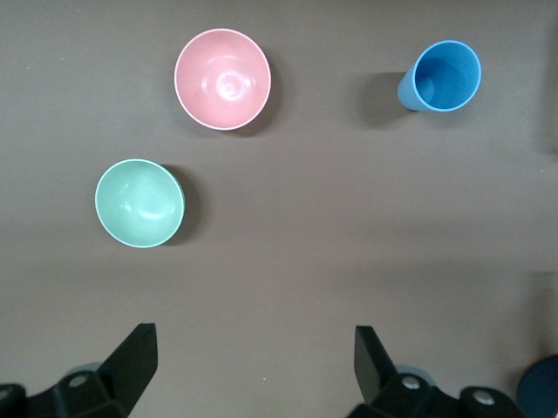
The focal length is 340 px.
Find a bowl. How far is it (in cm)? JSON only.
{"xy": [221, 70], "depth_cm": 50.4}
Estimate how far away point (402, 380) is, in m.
0.105
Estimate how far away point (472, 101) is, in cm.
51.0
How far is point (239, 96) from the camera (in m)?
0.513
